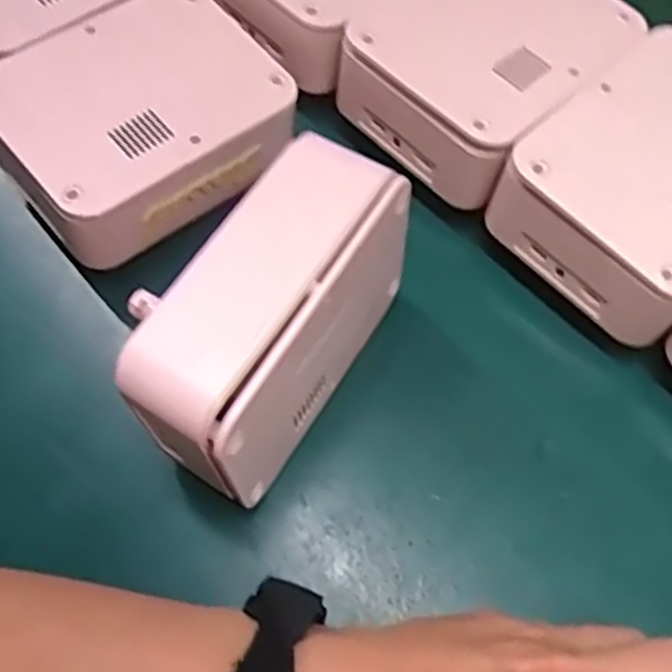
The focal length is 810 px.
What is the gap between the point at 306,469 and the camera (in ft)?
1.17

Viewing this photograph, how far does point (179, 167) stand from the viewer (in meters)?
0.36

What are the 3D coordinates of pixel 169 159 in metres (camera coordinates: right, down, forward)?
(-0.074, -0.079, 0.364)

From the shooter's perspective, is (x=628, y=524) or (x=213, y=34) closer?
(x=628, y=524)

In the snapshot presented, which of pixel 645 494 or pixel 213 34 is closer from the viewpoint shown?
pixel 645 494

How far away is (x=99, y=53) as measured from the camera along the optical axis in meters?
0.39

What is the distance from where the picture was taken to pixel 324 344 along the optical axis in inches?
12.39

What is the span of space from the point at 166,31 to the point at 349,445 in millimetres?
221

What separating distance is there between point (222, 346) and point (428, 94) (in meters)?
0.14

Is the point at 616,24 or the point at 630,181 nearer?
the point at 630,181

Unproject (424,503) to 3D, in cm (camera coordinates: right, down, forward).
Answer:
(3.8, 7.2, 34.7)

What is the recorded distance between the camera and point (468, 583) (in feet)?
1.12

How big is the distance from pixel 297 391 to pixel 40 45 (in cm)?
20.4

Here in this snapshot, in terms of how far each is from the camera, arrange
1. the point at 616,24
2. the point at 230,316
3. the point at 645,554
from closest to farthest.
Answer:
the point at 230,316, the point at 645,554, the point at 616,24

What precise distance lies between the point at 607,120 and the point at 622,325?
0.09 metres

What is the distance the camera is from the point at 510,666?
254mm

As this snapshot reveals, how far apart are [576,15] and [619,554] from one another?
0.25 metres

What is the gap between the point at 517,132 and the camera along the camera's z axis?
1.160 feet

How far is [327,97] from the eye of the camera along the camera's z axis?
0.42 m

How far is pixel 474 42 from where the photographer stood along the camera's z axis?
14.93 inches

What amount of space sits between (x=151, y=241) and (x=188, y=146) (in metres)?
0.05

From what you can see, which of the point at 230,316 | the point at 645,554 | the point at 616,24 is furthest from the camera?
the point at 616,24

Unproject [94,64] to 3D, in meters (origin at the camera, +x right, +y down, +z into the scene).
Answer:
(-0.114, -0.128, 0.383)
